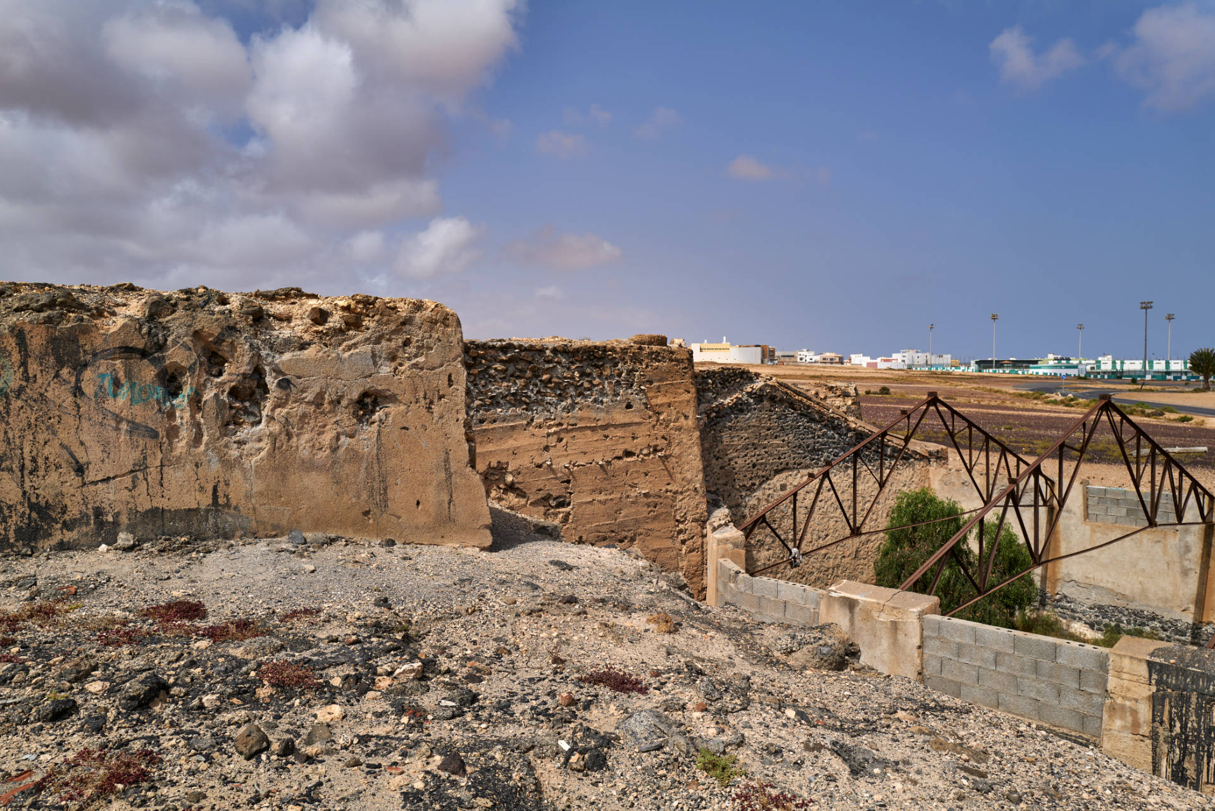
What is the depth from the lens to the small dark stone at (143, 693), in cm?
378.5
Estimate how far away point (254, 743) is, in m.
3.50
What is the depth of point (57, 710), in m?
3.55
